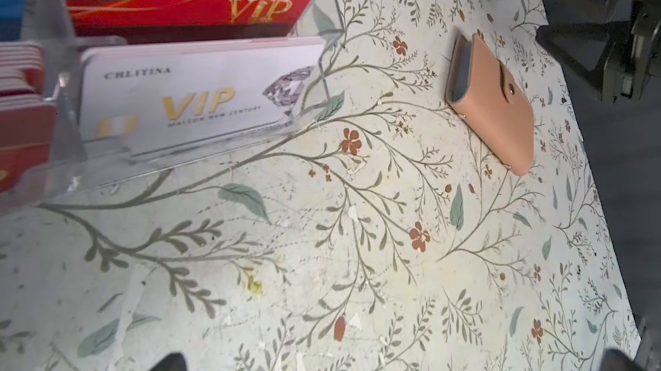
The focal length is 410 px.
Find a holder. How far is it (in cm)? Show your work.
Position in the image: (493, 103)
Edges: (453, 53), (533, 162)
Apparent size = sqrt((533 - 453)**2 + (162 - 53)**2) = 135 px
True size ~ 11.8 cm
Depth = focal length * true size / apparent size = 410 * 11.8 / 135 = 35.8 cm
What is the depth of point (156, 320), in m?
0.151
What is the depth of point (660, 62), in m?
0.278
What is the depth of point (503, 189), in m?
0.363
